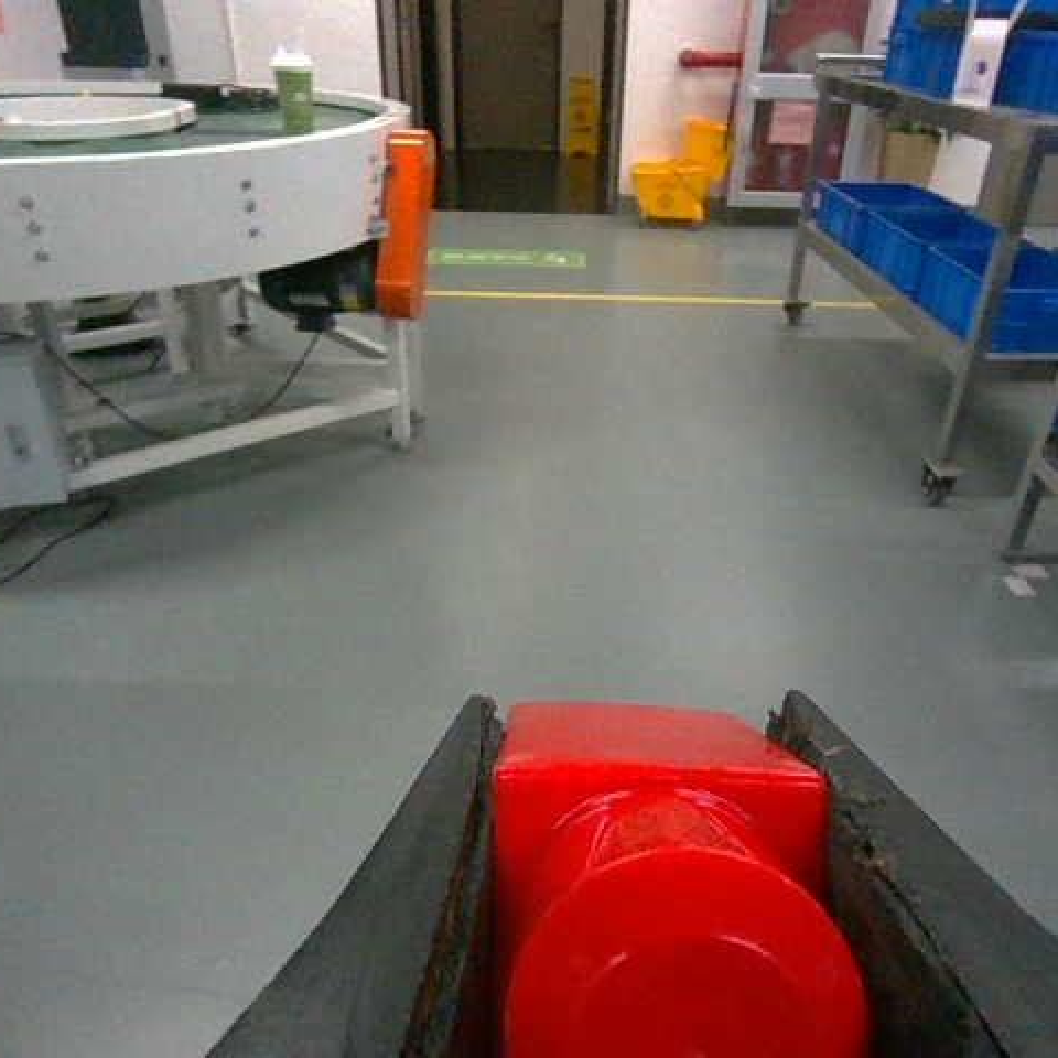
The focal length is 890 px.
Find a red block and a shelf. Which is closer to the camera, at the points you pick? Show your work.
Red block: at (653, 882), depth ≈ 6.4 cm
Shelf: at (968, 331), depth ≈ 219.1 cm
Comparison: 6.4 < 219.1
Closer: red block
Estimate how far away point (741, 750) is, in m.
0.089
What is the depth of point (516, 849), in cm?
8.0
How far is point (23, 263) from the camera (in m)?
1.567
